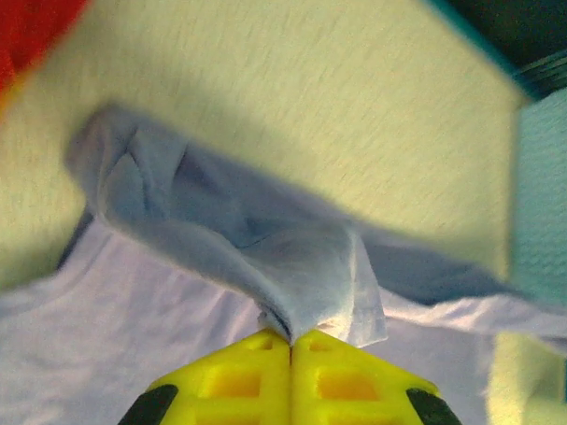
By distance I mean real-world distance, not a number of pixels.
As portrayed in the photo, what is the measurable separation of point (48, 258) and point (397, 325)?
0.344 meters

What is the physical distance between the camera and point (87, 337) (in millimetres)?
246

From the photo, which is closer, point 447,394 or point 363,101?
point 363,101

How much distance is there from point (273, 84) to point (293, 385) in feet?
1.040

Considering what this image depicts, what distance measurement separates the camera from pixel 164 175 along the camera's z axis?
0.268m

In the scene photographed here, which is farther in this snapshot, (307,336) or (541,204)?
(541,204)

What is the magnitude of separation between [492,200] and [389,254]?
245mm

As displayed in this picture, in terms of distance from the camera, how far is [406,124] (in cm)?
44.2

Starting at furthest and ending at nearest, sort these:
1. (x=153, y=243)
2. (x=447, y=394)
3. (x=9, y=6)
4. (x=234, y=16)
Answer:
(x=447, y=394)
(x=234, y=16)
(x=153, y=243)
(x=9, y=6)

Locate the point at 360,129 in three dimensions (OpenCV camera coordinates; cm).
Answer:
(8.4, -9.1, 39.8)

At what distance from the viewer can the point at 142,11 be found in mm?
281

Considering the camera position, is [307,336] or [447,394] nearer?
[307,336]

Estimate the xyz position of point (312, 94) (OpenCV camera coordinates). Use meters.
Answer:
(0.029, -0.118, 0.366)

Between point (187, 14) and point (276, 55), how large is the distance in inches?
3.46

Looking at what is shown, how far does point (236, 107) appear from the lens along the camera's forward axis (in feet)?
1.047

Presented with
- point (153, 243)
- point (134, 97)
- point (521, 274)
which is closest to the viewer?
point (153, 243)

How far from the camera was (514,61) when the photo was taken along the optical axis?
599mm

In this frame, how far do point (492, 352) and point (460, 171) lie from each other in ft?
0.859

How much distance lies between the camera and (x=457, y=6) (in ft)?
1.698

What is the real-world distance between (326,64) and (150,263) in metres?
0.263

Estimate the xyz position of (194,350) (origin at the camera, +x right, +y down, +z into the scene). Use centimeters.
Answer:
(-7.0, 10.8, 28.4)

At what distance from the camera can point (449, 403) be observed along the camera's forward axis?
448 millimetres

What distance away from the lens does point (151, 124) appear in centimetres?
27.7
